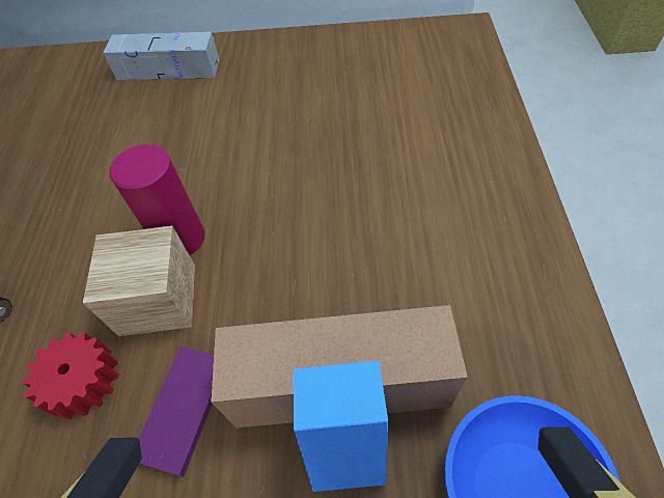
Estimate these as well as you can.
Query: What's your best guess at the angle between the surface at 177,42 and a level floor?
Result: Approximately 0°.
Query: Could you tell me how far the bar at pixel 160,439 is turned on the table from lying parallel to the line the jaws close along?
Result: Approximately 74°.
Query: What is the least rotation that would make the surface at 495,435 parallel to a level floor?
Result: Approximately 36°.
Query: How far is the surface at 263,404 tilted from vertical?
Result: Approximately 0°.
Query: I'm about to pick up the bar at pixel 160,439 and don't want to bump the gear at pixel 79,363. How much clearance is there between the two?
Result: Approximately 3.4 cm.
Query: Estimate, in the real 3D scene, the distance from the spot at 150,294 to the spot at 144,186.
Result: Approximately 6.6 cm.
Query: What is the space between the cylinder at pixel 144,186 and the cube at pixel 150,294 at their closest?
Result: Approximately 0.7 cm.
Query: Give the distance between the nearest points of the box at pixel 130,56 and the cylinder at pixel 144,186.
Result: Approximately 17.8 cm.
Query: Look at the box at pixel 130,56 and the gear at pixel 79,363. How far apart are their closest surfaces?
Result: Approximately 28.4 cm.
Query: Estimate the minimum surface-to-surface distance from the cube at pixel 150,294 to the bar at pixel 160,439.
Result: Approximately 1.7 cm.
